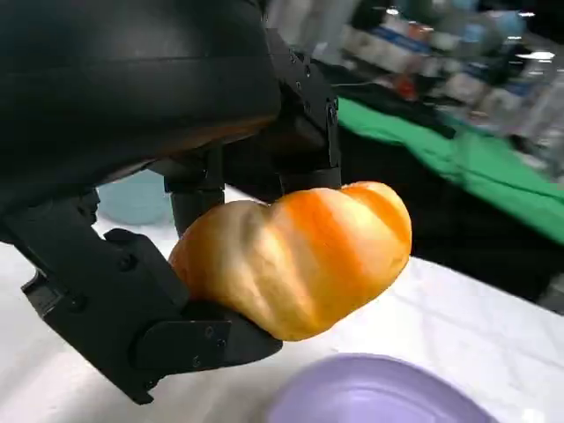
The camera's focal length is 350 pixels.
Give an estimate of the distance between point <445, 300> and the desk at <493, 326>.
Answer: About 2.3 in.
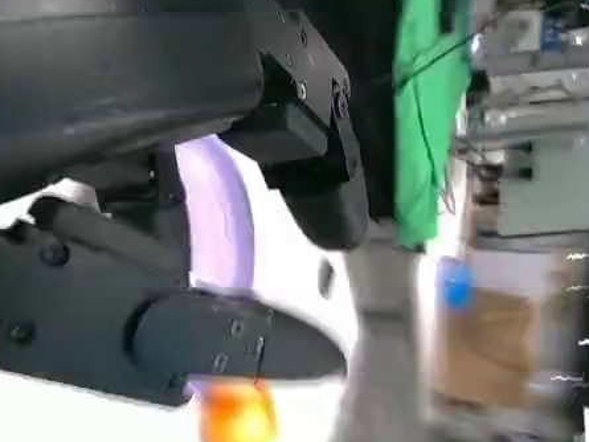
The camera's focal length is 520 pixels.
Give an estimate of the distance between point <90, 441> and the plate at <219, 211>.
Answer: About 7.8 in.
